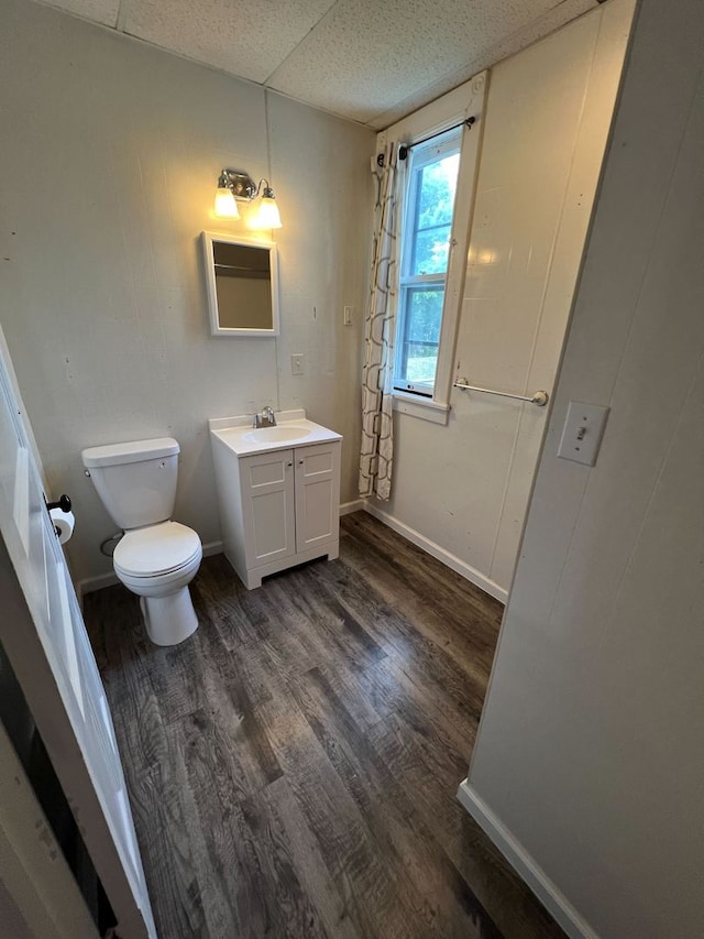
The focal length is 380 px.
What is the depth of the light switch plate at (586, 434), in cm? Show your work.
Edges: (590, 404), (575, 463)
Actual span ≈ 11.8 cm
Span in pixels = √((590 - 575)² + (463 - 404)²) = 61 px
Distance = focal length · actual span / span in pixels = 380 · 11.8 / 61 = 73.5 cm
